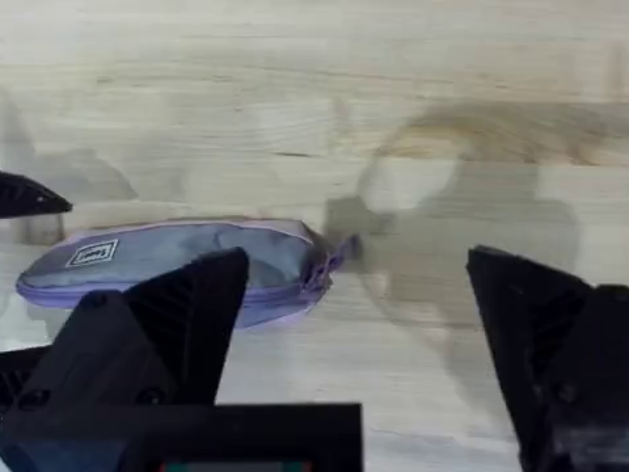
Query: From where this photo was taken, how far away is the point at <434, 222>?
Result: 37.6cm or so.
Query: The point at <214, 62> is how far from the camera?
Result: Looks like 40.0cm.
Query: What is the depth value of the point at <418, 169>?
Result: The depth is 37.4cm.
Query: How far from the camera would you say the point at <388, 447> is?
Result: It's roughly 40.6cm from the lens.
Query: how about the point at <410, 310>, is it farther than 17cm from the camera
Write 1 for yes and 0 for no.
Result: 1
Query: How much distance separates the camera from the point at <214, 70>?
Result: I'd say 40.1cm.
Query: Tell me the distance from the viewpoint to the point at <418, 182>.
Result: Around 37.5cm.
